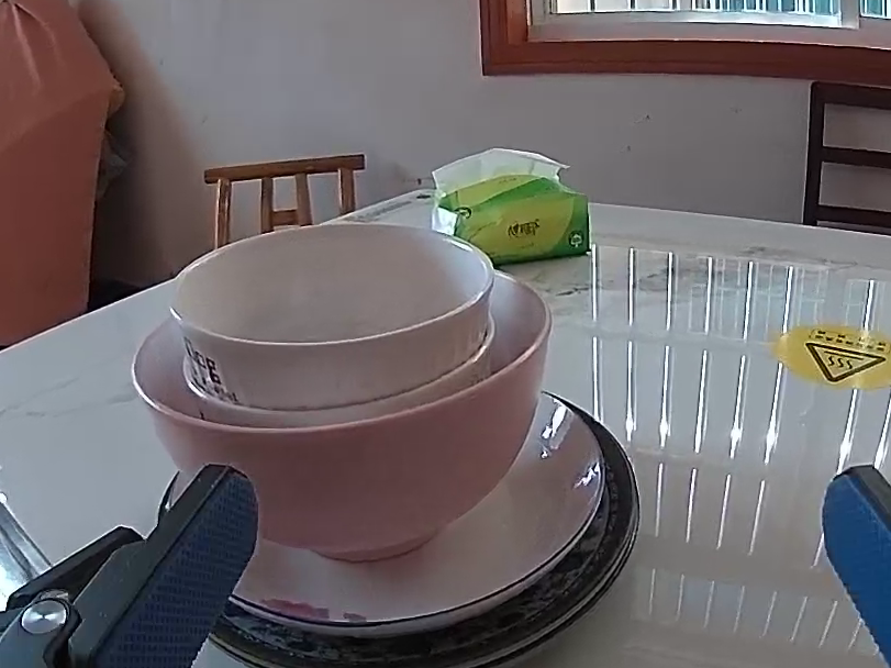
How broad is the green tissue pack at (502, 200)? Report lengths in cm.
approximately 13.9cm

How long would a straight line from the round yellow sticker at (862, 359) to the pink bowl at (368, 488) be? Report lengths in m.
approximately 0.351m

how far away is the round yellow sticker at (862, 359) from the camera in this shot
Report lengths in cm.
approximately 41.2cm

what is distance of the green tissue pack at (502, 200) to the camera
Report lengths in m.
approximately 0.614m

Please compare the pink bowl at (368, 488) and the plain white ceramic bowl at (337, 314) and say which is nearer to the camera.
the pink bowl

